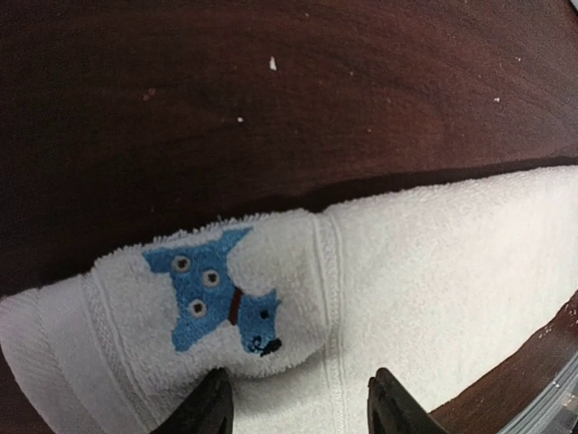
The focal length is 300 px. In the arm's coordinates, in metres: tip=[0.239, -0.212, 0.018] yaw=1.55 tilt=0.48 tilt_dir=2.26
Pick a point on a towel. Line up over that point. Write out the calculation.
Towel: pixel (424, 282)
Where the gripper would land: (293, 374)
Gap right in the picture ~ 0.056 m
Gap up in the picture ~ 0.027 m
Picture right, in the arm's axes = (cos(yaw), sin(yaw)) = (cos(1.55), sin(1.55)) = (0.021, 1.000)
Picture up, in the arm's axes = (-sin(yaw), cos(yaw)) = (-1.000, 0.021)
Move = gap right * picture right + gap up * picture up = 0.056 * (0.021, 1.000) + 0.027 * (-1.000, 0.021) = (-0.026, 0.057) m
Target = tip + move = (0.239, -0.212) + (-0.026, 0.057) = (0.213, -0.155) m
Length of the move = sqrt((-0.026)**2 + 0.057**2) = 0.063 m
Lined up to begin with (within 0.02 m)? 0.063 >= 0.02, so no
